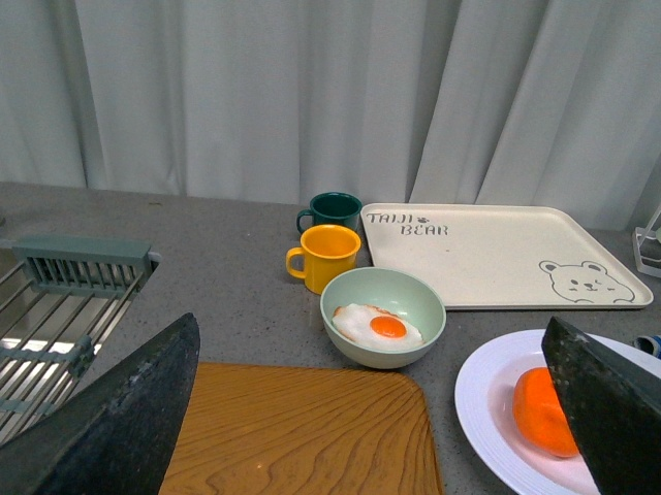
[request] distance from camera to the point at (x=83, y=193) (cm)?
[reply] 77 cm.
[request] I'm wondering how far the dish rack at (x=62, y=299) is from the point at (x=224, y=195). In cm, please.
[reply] 31 cm.
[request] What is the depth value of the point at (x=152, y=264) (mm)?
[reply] 626 mm.
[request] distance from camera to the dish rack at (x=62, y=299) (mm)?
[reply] 604 mm.
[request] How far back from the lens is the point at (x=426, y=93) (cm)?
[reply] 65 cm.
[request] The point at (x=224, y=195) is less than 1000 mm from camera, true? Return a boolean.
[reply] True
